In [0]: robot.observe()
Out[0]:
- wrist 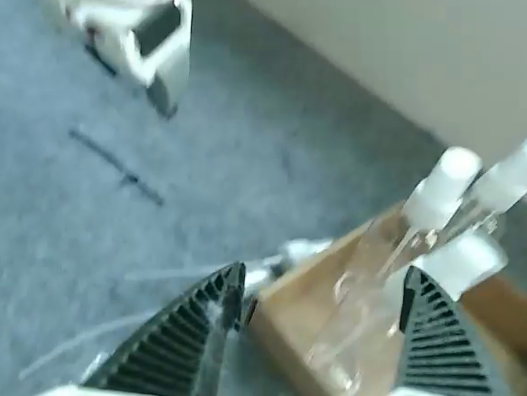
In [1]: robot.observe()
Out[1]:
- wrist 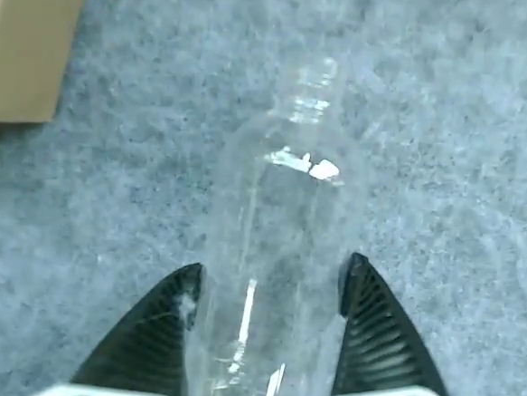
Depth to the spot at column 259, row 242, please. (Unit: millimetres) 128
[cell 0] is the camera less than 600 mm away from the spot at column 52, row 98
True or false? True
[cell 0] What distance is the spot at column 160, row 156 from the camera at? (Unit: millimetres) 345
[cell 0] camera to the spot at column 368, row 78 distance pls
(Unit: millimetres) 486
